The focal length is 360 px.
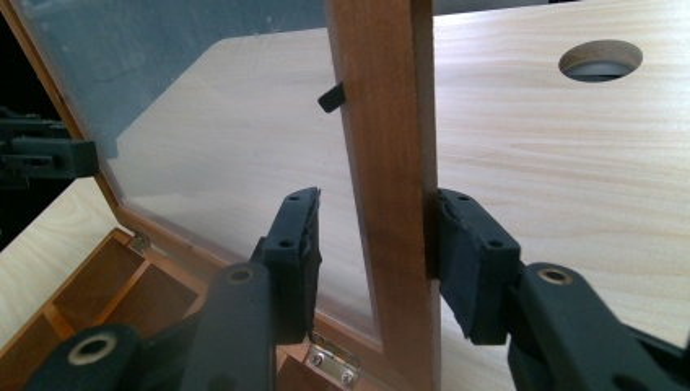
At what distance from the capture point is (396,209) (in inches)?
3.36

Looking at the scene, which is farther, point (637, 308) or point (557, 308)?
point (637, 308)

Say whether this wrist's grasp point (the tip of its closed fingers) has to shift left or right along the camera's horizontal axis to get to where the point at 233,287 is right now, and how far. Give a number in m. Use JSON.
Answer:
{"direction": "left", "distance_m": 0.029}

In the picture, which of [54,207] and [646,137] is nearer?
[646,137]

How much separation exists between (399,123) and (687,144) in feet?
0.720

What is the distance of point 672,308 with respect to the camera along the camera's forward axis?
0.156 m

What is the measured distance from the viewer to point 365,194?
0.089 metres

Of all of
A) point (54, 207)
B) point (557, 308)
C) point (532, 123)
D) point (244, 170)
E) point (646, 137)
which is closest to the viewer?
point (557, 308)

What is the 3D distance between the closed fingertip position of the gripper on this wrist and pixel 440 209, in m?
0.027

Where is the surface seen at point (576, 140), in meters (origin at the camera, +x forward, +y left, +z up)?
(0.225, -0.149, 0.035)

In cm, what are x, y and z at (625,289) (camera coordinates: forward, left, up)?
(16.7, -13.4, -4.5)

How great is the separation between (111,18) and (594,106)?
0.933 ft

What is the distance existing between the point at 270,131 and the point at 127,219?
0.204 m

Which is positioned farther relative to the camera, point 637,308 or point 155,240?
point 155,240

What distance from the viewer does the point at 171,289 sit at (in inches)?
9.40

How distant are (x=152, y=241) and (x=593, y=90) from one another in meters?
0.323

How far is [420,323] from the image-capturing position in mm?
94

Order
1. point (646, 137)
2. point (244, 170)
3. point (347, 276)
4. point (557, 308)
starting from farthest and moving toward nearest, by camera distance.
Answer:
point (646, 137) → point (244, 170) → point (347, 276) → point (557, 308)

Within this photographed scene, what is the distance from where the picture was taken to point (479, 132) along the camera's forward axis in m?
0.259

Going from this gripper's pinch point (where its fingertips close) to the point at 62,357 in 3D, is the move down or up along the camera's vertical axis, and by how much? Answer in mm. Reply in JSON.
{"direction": "down", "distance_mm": 17}

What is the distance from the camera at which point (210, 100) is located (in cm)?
13.0

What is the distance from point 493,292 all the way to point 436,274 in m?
0.021

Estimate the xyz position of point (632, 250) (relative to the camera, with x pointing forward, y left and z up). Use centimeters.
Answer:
(17.6, -14.4, -2.8)

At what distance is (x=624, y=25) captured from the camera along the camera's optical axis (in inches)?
10.63

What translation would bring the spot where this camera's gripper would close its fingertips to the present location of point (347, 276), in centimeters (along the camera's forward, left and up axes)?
(0.2, 0.8, -2.0)

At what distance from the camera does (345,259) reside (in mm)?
109

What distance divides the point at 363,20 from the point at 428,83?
1.8 cm
